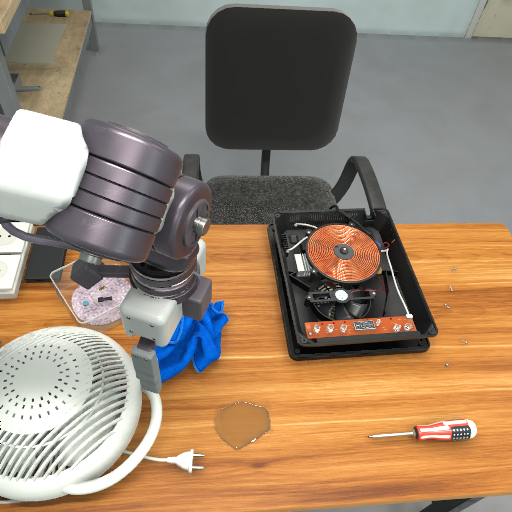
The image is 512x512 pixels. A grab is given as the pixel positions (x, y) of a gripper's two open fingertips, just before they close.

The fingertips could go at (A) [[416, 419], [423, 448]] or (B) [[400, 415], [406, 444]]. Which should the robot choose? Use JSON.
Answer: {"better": "A", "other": "off_balance"}

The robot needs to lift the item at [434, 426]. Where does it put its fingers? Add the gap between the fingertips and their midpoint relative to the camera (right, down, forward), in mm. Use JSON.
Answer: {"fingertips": [[417, 421], [423, 447]], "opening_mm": 46, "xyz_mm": [283, 307, 843]}

